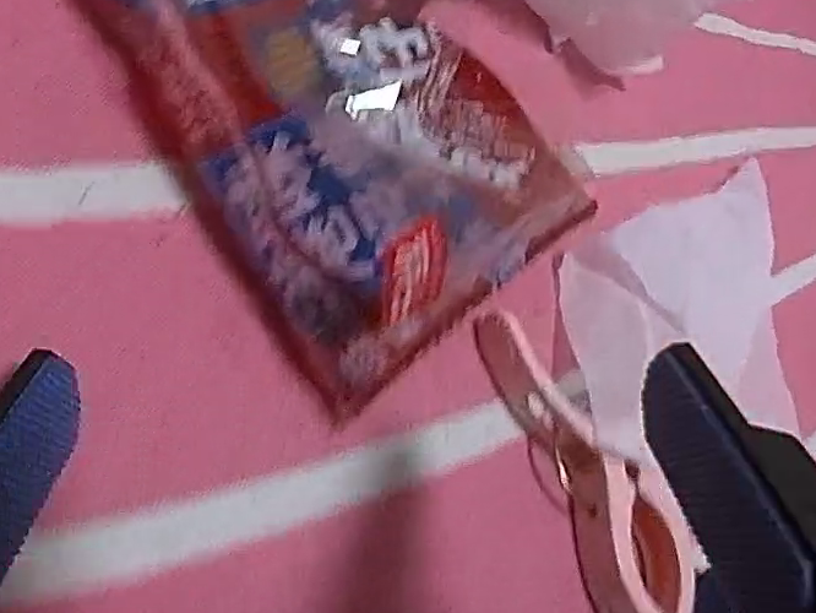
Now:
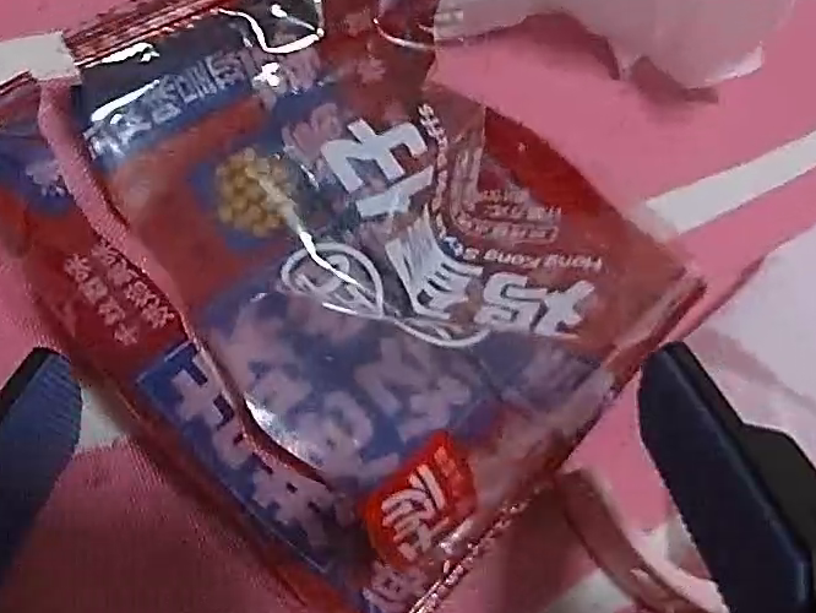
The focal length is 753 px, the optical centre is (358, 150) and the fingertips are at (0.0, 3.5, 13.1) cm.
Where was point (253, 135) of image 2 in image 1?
[295, 20]
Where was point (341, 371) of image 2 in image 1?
[341, 194]
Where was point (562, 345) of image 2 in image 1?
[493, 219]
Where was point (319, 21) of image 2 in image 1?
out of view
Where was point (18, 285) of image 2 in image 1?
[119, 79]
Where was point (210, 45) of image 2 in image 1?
out of view
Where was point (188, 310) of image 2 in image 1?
[239, 128]
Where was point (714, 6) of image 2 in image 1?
[634, 13]
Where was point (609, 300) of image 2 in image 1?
[531, 192]
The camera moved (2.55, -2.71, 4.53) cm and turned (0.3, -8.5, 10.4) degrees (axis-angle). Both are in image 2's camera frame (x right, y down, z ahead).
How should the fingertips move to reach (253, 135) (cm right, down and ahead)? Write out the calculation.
Match in image 1: (295, 20)
Lens distortion: small
Corrected for the turn = (295, 20) rotated by (-0.3, 8.5, -10.4) degrees = (384, 28)
Parallax in x = 384 - 253 = 131 px
Pixels from centre = 384 - 358 = 26 px
Depth = (focal length × move right - pixels from centre × move ahead) / parallax = (753 × 2.55 - 26 × 4.53) / 131 = (1920.15 - 117.78) / 131 = 1802.37 / 131 = 13.8 cm
Right of the camera = (x - centre x) × depth / focal length = (253 - 358) × 13.8 / 753 = -1.9 cm
Down from the camera = (y - centre y) × depth / focal length = (135 - 150) × 13.8 / 753 = -0.3 cm
From the fingertips = (right, down, depth) - fingertips = (-1.9, -0.3, 13.8) - (0.0, 3.5, 13.1) = (-1.9, -3.8, 0.7) cm
Would closing now pinch that exact spot? no
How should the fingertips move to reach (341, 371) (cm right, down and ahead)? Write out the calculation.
Match in image 1: (341, 194)
Lens distortion: small
Corrected for the turn = (341, 194) rotated by (-0.3, 8.5, -10.4) degrees = (461, 191)
Parallax in y = 191 - 371 = -180 px
Pixels from centre = 191 - 150 = 41 px
Depth = (focal length × move down - pixels from centre × move ahead) / parallax = (753 × (-2.71) - 41 × 4.53) / (-180) = (-2040.63 - 185.73) / (-180) = -2226.36 / (-180) = 12.4 cm
Right of the camera ≈ -0.3 cm
Down from the camera ≈ 3.8 cm
From the fingertips = (right, down, depth) - fingertips = (-0.3, 3.8, 12.4) - (0.0, 3.5, 13.1) = (-0.3, 0.3, -0.7) cm
Would closing now pinch that exact spot? yes
